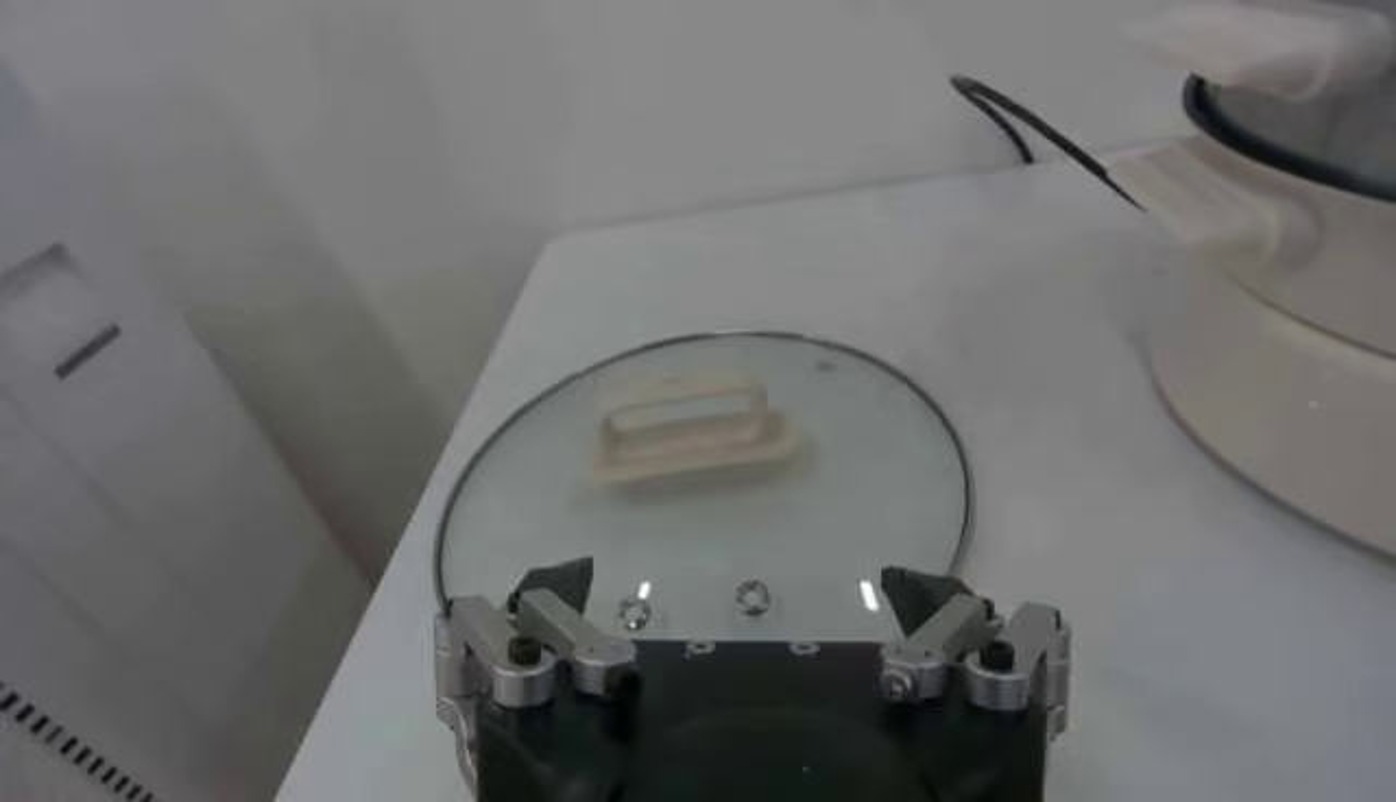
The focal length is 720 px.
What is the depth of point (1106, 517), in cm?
33.4
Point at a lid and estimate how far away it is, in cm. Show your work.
Location: (816, 474)
Opposite edges: (456, 487), (971, 487)
Span in the image = 971 - 456 = 515 px
Physical span ~ 28.3 cm
Depth = focal length * physical span / span in the image = 720 * 28.3 / 515 = 39.6 cm
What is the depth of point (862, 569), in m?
0.327
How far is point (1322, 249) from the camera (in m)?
0.263
